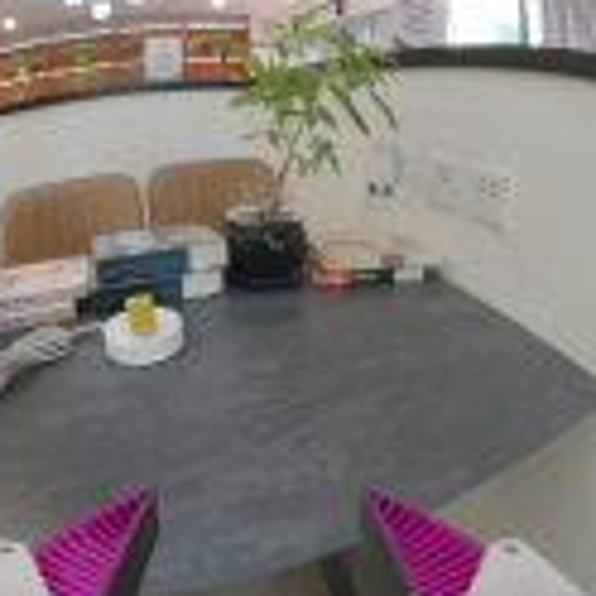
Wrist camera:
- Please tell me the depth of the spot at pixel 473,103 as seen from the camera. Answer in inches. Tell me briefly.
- It's roughly 24.6 inches from the lens.
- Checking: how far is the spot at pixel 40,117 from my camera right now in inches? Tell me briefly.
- Estimated at 50.5 inches.
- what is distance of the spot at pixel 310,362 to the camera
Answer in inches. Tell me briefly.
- Estimated at 19.4 inches.
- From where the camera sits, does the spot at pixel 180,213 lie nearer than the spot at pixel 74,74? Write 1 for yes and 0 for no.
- 1
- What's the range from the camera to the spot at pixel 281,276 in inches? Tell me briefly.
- 26.4 inches, roughly.
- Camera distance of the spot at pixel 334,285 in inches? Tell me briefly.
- It's about 27.8 inches away.
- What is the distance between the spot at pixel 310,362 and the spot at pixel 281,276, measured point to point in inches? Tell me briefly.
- Around 8.4 inches, point to point.
